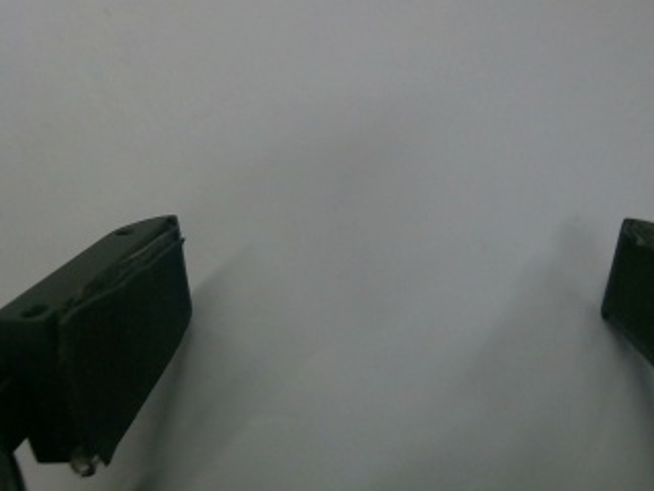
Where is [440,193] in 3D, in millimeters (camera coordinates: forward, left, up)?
(111, -29, 13)

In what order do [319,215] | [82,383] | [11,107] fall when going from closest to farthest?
1. [82,383]
2. [319,215]
3. [11,107]

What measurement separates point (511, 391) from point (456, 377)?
0.01 m

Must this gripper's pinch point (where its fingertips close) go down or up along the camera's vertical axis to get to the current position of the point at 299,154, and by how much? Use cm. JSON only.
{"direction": "up", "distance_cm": 3.1}

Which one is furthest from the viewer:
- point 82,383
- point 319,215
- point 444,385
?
point 319,215

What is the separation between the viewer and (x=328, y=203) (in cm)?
11.3

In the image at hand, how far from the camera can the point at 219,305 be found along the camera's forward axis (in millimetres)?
102

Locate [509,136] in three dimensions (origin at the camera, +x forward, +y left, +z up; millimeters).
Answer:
(118, -51, 30)

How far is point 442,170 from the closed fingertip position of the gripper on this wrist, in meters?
0.03

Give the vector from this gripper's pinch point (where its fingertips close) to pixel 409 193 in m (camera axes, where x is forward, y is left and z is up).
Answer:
(0.001, -0.001, 0.020)

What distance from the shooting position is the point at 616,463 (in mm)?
80

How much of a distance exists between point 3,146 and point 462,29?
0.14m

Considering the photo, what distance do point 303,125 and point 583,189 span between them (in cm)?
7.7

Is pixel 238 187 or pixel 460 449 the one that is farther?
pixel 238 187

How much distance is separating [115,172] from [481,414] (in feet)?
0.36

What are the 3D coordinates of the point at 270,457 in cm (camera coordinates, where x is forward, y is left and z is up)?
(8.5, 1.1, -4.0)

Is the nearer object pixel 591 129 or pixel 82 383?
pixel 82 383

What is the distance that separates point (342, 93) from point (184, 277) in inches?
2.90

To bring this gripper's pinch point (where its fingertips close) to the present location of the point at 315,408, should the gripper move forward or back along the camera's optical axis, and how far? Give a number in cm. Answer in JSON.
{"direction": "back", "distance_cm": 2.2}

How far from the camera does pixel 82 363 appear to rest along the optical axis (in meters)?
0.07

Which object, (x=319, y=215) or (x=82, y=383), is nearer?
(x=82, y=383)

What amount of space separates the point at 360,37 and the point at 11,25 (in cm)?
11.8

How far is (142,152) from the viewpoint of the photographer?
4.96 inches

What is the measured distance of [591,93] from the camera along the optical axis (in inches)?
4.88

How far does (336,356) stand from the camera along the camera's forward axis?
9.4 centimetres

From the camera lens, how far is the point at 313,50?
141 mm

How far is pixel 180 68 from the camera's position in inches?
5.58
